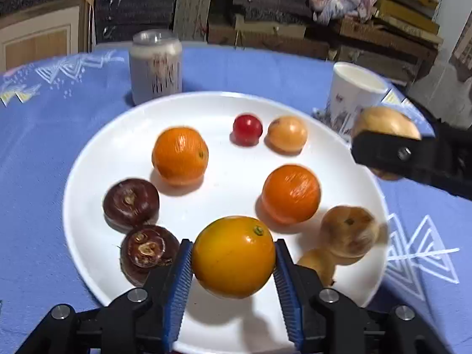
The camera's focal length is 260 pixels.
Could you tell me whether the orange seen at x=180, y=149 would fit into a gap 84 millimetres wide? Write 1 for yes and 0 for no. -> 1
Is the white plate or the orange seen at x=180, y=149 the nearer one? -> The white plate.
